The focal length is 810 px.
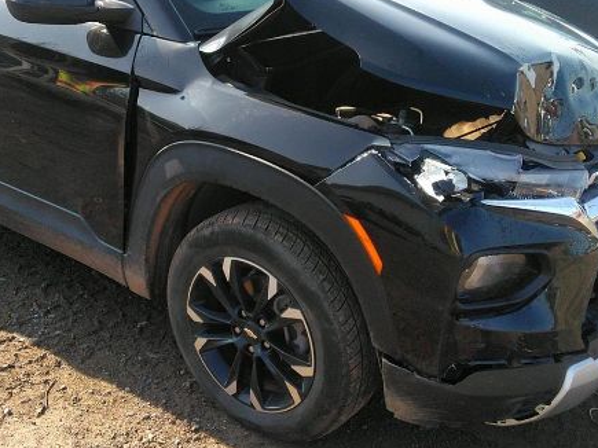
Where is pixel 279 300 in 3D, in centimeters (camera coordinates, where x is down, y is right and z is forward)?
(24, -6, 261)

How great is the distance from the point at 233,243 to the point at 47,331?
118 cm

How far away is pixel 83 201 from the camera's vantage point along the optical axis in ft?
9.90

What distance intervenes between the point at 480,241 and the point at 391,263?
25 cm

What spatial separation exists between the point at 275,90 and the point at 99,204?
0.81 metres

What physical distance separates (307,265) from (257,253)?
188mm

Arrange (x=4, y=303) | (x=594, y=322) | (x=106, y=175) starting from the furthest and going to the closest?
(x=4, y=303) > (x=106, y=175) > (x=594, y=322)

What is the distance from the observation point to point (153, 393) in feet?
9.98

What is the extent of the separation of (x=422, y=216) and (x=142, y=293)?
4.09 feet

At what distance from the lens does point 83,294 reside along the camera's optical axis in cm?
363

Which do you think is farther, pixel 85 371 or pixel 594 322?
pixel 85 371

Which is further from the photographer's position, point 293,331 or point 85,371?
point 85,371

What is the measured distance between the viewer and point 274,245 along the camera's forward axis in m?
2.50

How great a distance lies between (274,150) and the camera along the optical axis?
2437 millimetres

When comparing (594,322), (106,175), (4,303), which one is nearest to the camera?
(594,322)

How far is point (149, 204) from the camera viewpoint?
280 cm

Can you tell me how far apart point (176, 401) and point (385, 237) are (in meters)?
1.18

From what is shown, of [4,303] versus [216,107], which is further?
[4,303]

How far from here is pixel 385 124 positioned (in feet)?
8.16

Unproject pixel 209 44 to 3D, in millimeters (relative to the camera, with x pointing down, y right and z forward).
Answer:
(-602, -300, 2678)

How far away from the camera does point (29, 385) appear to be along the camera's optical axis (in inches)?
120

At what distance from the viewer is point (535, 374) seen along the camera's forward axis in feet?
7.59

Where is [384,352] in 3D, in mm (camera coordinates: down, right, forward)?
(368, 243, 2401)
